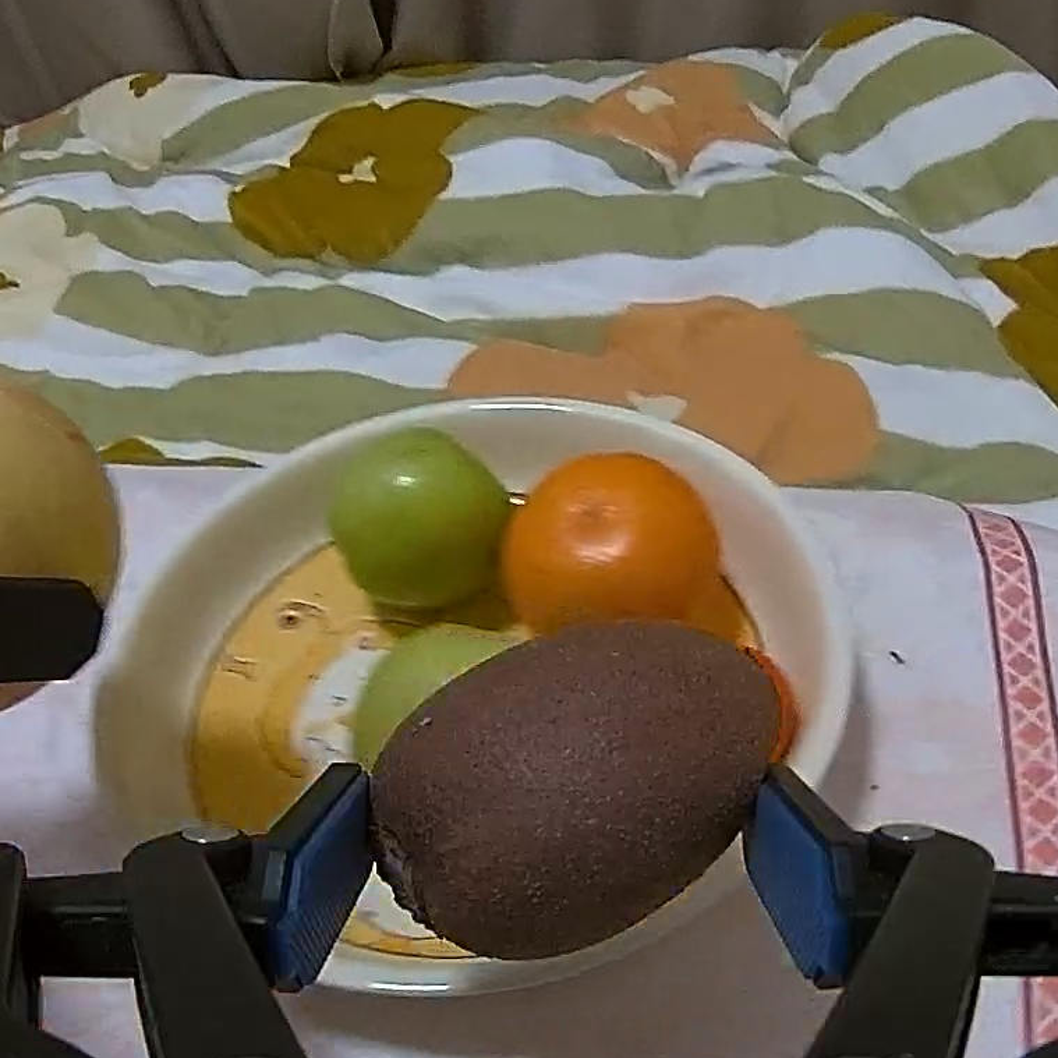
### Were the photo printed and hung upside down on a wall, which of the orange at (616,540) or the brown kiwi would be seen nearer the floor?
the orange

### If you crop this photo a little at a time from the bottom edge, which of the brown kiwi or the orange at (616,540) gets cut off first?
the brown kiwi

